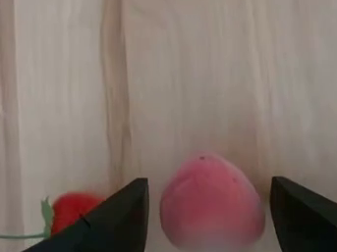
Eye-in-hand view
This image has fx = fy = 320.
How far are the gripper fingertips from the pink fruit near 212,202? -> 14 millimeters
